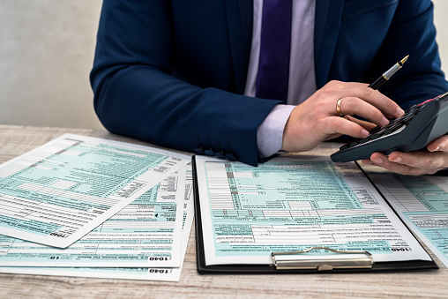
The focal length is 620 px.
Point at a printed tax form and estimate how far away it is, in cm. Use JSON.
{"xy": [295, 212], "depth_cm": 65.5}
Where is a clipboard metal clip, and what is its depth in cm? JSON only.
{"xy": [321, 261], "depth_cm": 58.0}
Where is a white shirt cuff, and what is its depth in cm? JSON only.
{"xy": [272, 130], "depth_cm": 79.2}
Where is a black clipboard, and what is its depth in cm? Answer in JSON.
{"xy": [291, 265], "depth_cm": 57.7}
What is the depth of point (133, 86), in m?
0.869
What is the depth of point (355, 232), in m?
0.627
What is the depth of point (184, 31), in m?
0.954
